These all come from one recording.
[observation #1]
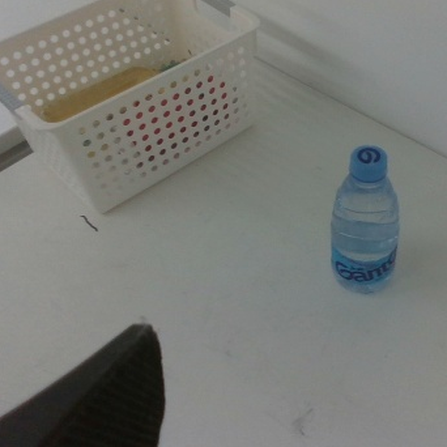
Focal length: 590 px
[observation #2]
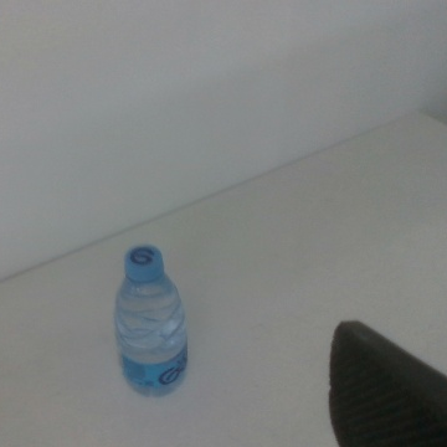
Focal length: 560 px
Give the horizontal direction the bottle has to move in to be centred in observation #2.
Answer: right
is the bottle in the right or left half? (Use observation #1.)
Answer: right
